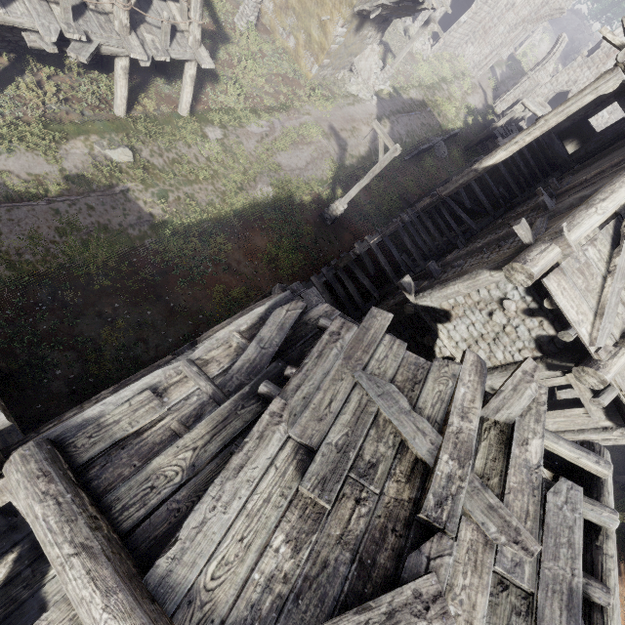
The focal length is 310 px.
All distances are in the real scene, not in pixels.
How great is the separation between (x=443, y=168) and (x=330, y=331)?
80.8 feet

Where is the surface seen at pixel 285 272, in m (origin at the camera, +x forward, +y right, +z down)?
(13.25, -1.14, -1.68)

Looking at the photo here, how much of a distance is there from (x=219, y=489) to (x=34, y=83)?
47.6 ft

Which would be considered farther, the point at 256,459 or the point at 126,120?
the point at 126,120

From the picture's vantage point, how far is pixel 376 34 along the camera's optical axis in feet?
65.2

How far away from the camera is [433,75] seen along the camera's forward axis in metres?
28.4

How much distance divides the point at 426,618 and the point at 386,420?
178 cm

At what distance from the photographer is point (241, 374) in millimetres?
4594

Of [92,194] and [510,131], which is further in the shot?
[510,131]

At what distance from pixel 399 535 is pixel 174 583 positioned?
2138 mm

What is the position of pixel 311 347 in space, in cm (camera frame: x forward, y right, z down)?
(525, -2, 58)

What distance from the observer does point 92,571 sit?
2650 mm

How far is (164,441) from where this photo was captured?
12.5 ft

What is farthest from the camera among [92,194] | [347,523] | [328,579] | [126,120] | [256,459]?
[126,120]

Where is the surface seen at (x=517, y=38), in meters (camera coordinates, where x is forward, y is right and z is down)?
(29.88, 19.56, -26.19)

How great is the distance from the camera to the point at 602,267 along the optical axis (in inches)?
252

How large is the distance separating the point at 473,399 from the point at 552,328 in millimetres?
4273

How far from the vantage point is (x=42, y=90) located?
10.5 meters

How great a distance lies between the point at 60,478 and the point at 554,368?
902 centimetres

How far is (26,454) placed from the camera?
3.23 meters

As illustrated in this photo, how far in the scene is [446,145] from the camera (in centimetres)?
2561

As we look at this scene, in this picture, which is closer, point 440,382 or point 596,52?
point 440,382

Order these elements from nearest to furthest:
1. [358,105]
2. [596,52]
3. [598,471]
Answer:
[598,471] < [358,105] < [596,52]
